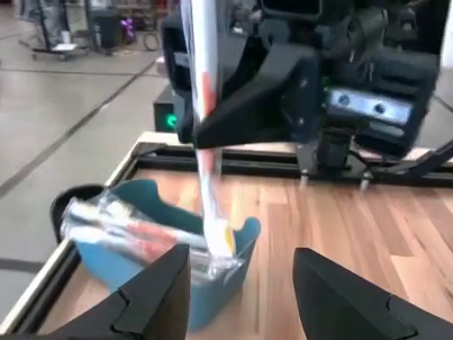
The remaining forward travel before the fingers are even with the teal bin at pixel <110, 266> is 25.1 cm.
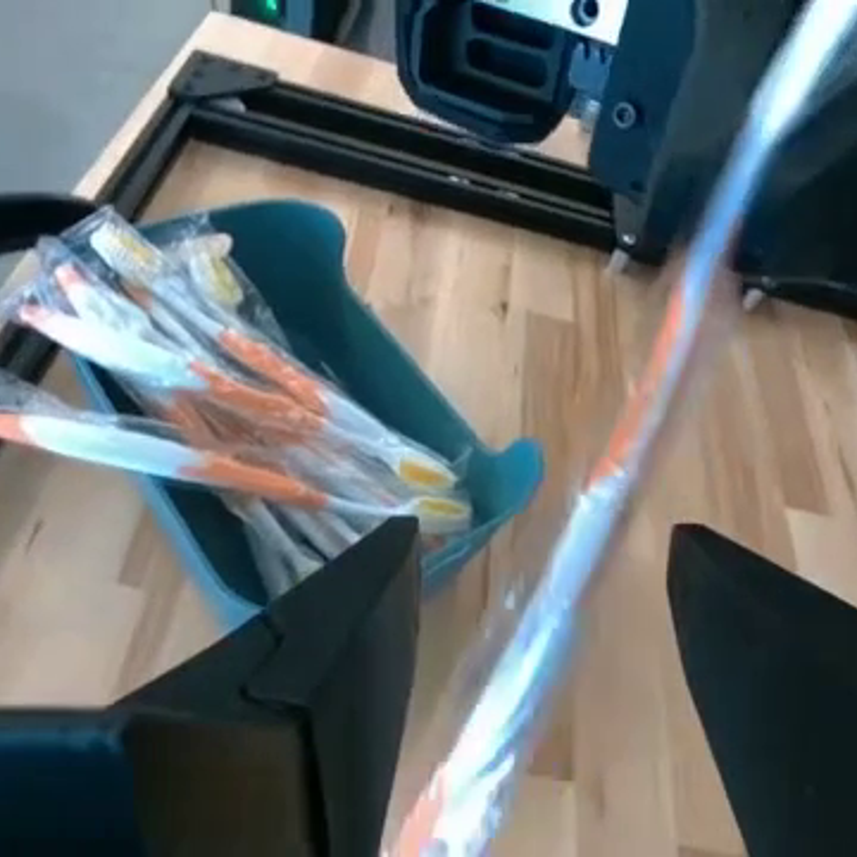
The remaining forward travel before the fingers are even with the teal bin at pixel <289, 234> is 30.0 cm.
